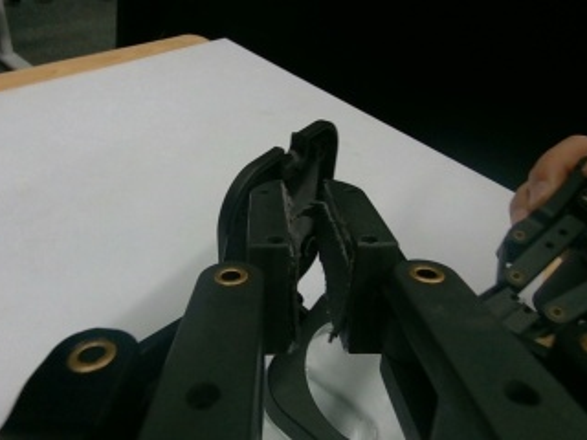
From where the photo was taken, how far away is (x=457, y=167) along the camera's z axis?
51.5 centimetres

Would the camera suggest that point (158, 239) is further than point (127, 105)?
No

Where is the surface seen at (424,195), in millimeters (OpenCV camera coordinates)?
(144, -27, 447)

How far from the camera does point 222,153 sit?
1.290 ft

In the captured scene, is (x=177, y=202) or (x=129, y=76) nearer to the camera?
(x=177, y=202)

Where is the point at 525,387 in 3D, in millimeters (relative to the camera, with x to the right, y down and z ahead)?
(30, 21, 52)

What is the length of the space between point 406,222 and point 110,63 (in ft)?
1.27

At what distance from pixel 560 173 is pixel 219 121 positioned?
32.3cm

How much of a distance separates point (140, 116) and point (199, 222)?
157mm

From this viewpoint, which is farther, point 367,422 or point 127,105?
point 127,105

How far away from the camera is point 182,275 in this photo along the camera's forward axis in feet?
0.91

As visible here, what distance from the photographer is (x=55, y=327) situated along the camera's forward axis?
0.23 metres

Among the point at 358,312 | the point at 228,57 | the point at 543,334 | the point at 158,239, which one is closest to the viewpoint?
the point at 358,312

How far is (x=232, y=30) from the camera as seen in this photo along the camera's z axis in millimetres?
1013

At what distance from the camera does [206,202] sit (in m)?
0.34

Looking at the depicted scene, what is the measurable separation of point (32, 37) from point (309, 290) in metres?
2.15

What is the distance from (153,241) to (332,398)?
0.544 feet

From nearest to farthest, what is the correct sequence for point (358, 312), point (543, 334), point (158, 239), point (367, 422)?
1. point (358, 312)
2. point (543, 334)
3. point (367, 422)
4. point (158, 239)

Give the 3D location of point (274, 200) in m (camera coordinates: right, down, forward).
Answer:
(-0.005, -0.005, 0.100)

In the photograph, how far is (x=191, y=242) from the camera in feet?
0.98

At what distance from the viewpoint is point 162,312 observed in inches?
9.94

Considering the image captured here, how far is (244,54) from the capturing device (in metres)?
0.60
